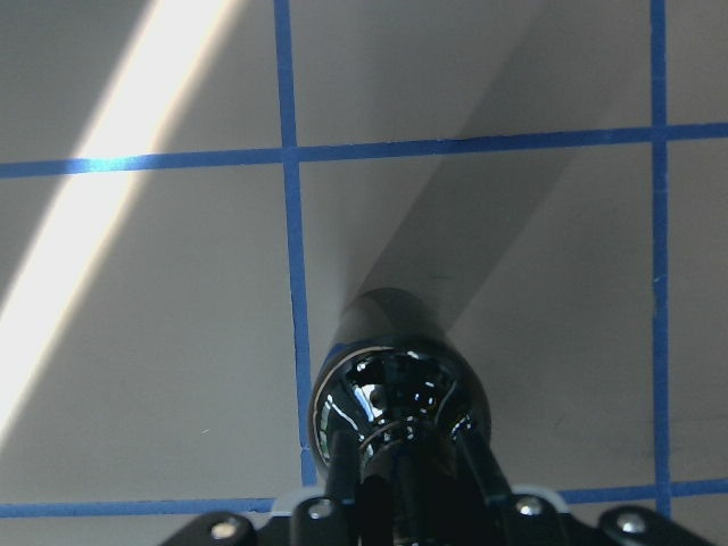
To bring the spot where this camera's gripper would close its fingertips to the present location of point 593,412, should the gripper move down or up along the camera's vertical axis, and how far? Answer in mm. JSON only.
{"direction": "down", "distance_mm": 37}

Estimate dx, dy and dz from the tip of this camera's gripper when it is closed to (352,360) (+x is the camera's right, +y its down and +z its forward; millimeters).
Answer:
(-18, -25, 37)

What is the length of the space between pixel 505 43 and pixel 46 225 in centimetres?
32.6

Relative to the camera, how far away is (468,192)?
13.61 inches

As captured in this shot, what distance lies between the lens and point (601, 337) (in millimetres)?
352

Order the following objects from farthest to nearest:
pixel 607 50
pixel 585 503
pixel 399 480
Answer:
pixel 585 503 → pixel 607 50 → pixel 399 480

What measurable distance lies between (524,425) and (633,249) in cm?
13.8

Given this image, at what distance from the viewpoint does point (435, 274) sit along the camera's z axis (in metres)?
0.35

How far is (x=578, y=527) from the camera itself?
0.11 m

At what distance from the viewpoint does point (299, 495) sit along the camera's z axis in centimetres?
36.5

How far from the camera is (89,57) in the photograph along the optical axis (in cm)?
34.2

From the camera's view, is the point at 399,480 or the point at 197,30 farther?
the point at 197,30

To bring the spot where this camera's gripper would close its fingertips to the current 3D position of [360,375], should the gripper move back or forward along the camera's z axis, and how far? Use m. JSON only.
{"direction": "forward", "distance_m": 0.032}

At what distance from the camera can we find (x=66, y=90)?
345mm

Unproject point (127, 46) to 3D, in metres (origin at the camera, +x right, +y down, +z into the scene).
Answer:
(-0.157, -0.147, 0.341)

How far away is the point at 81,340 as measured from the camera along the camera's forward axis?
0.36 metres

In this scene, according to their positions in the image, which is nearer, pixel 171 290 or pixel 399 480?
pixel 399 480

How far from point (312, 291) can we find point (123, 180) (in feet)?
0.48

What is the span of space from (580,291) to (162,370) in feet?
0.94

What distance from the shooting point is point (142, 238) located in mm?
353

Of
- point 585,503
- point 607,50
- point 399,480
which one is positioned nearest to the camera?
point 399,480

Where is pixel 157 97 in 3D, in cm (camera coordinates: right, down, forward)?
(-13.8, -11.4, 34.4)

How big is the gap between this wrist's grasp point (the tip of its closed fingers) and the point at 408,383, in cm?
3.3

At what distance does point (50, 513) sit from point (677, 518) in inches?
17.26

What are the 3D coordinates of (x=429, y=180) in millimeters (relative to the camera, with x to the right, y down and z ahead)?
(40, -60, 346)

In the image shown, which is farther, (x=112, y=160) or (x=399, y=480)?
(x=112, y=160)

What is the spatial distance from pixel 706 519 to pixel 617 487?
0.07 m
